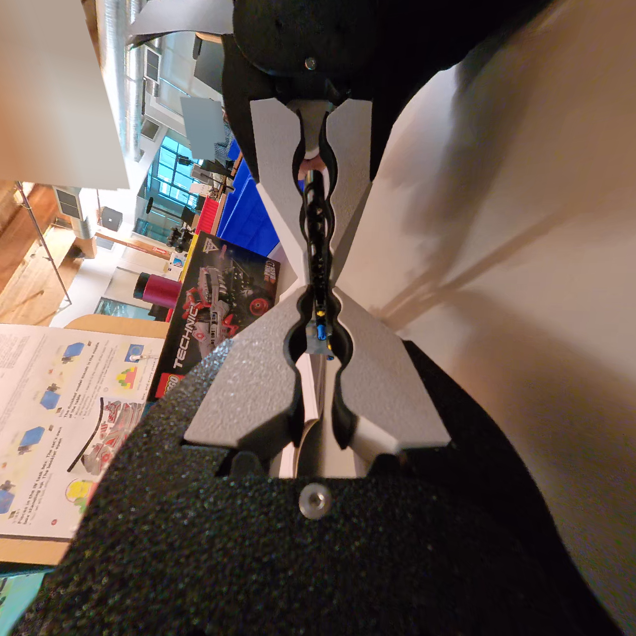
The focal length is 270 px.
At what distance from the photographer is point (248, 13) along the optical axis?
0.426ft

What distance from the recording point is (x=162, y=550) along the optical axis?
0.144 feet

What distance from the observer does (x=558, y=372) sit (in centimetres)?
11.3

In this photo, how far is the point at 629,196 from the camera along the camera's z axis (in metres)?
0.110

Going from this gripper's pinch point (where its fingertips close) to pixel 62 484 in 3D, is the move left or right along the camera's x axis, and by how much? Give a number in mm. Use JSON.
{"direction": "left", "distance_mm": 354}

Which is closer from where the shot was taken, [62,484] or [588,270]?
[588,270]

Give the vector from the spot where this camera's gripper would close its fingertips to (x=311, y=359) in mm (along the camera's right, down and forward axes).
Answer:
(-7, 58, 132)

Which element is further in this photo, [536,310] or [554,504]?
[536,310]

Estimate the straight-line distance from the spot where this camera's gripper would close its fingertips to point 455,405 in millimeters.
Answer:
96

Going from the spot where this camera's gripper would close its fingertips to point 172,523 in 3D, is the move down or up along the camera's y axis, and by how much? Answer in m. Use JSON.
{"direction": "down", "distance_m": 0.051}

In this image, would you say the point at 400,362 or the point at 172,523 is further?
the point at 400,362

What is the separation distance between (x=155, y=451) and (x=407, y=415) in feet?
0.203

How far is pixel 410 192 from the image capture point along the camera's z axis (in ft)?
0.756

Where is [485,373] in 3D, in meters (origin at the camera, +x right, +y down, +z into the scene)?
(0.087, 0.029, 0.138)

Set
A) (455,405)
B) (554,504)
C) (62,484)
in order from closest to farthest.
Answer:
(455,405)
(554,504)
(62,484)

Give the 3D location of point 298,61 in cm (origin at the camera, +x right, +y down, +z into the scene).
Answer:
(-1.0, -12.9, 13.4)

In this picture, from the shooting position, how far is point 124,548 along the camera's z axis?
4.4cm

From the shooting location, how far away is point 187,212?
4.469 meters

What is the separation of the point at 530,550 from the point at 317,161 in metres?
0.220

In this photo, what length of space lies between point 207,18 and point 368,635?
1.352 metres

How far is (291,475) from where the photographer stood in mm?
214

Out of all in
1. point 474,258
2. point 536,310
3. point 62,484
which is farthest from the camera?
point 62,484

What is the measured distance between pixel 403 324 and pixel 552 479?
0.111 meters

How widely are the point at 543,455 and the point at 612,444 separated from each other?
2.3 cm

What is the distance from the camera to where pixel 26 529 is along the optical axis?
350 mm

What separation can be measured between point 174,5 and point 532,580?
4.862 feet

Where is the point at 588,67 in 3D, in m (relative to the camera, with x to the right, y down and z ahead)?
(0.139, -0.129, 0.137)
